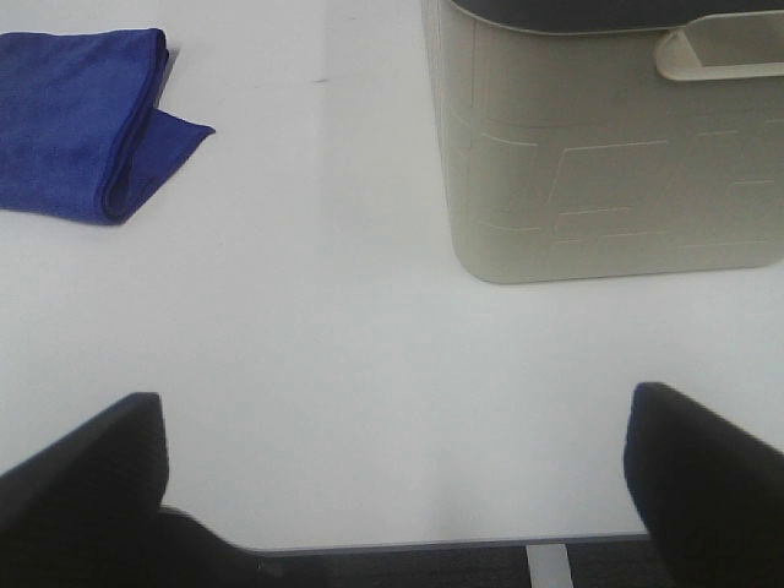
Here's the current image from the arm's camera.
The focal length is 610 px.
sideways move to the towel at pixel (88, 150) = Left: 0.208 meters
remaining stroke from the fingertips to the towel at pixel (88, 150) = 0.344 meters
